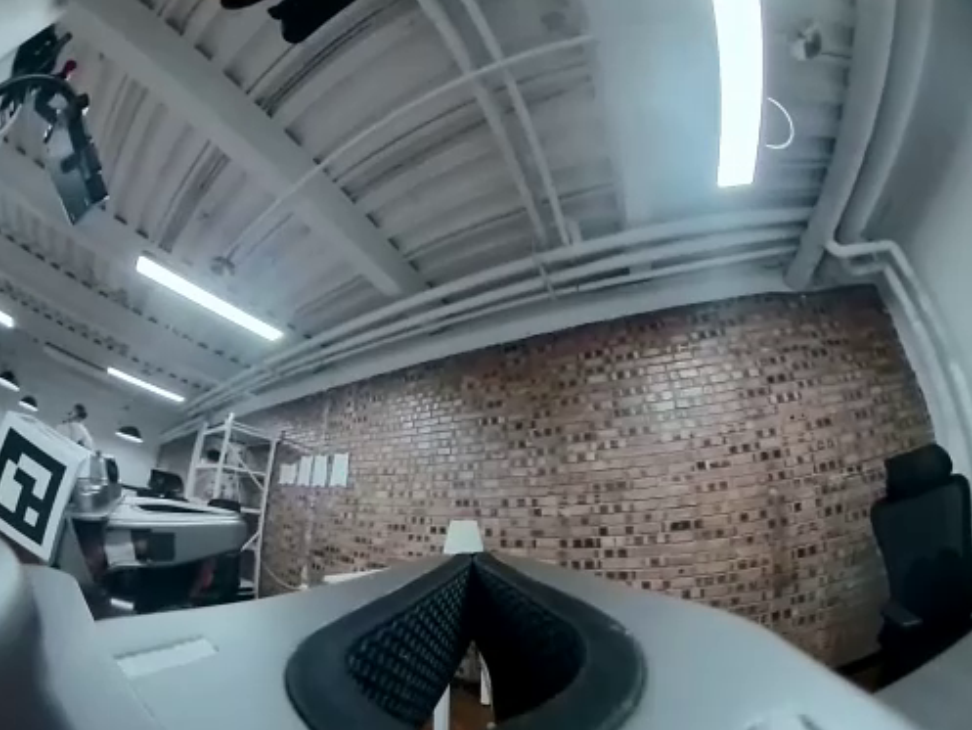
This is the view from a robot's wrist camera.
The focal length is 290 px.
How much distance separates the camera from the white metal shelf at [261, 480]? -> I'd say 119.2 inches.
